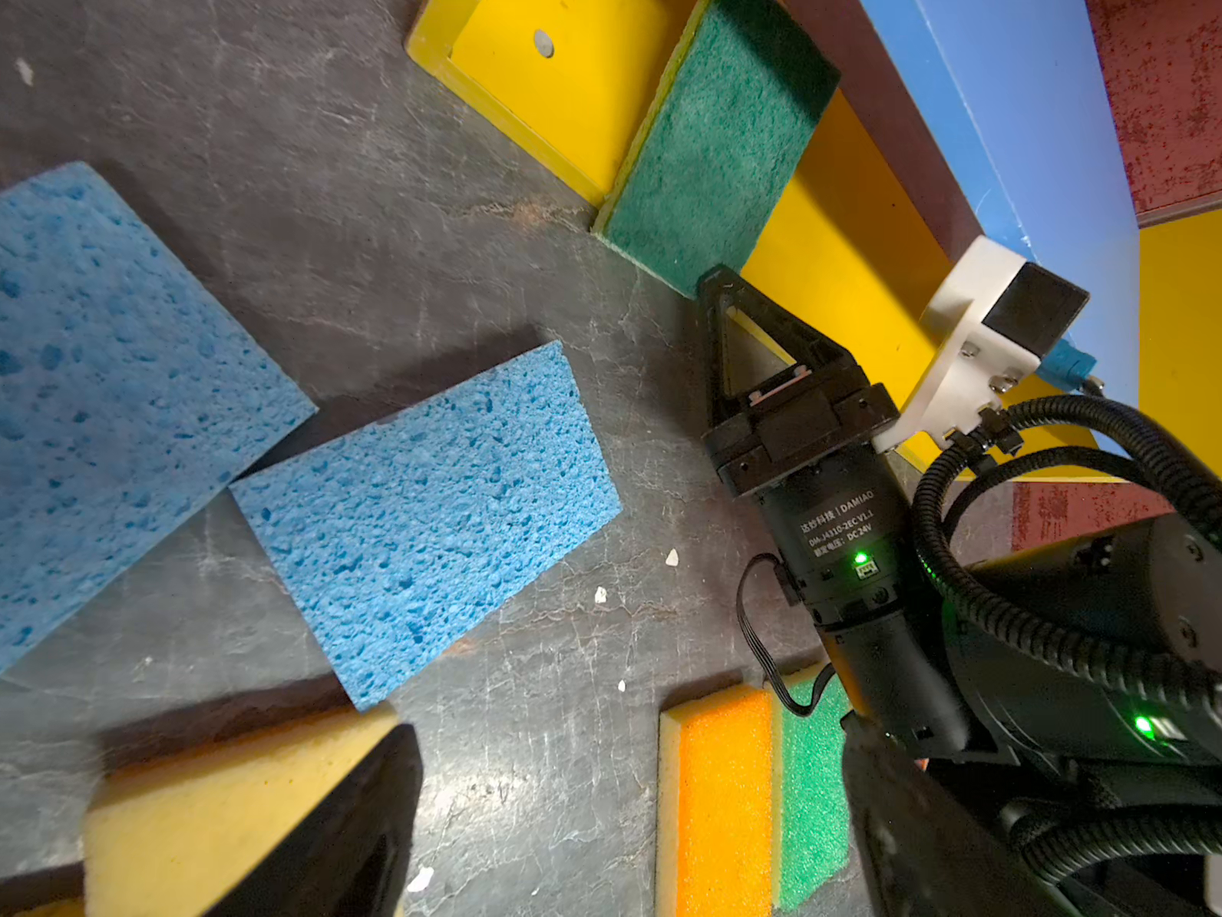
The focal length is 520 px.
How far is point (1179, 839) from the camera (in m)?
0.136
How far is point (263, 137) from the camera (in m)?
0.162
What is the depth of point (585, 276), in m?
0.241
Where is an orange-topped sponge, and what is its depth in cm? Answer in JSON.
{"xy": [717, 729], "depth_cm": 26.2}
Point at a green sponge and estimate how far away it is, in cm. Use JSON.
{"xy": [748, 83], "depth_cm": 23.9}
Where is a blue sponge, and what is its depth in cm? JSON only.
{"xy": [410, 521], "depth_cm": 17.3}
